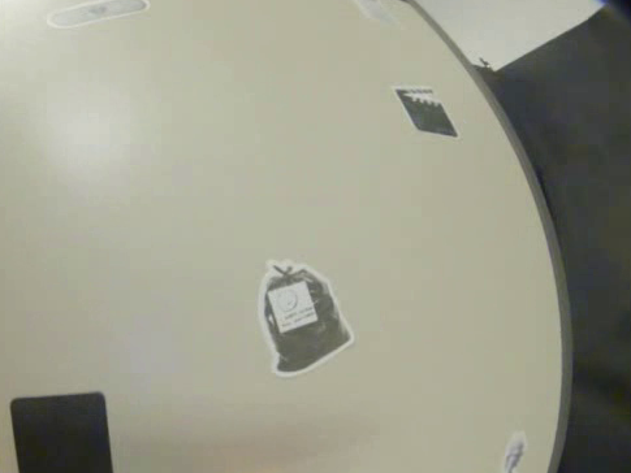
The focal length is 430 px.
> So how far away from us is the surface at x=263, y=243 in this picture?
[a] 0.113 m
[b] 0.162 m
[b]
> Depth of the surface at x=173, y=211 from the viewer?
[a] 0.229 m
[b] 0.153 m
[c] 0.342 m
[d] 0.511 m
[b]
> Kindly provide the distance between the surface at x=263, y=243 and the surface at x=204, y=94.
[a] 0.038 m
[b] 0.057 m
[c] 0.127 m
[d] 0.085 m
[d]
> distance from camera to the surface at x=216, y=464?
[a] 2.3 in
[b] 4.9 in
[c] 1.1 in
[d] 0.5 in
[b]
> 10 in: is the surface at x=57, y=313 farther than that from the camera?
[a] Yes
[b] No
[b]
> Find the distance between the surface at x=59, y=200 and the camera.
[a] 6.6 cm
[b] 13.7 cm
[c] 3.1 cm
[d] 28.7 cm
[b]
